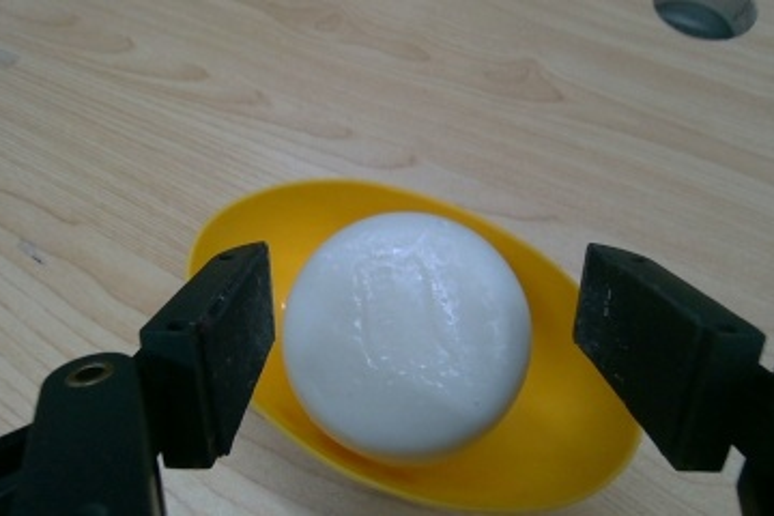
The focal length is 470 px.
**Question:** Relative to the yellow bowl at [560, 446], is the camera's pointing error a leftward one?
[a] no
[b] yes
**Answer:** [b]

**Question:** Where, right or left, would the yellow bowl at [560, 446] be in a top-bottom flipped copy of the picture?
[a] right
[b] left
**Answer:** [a]

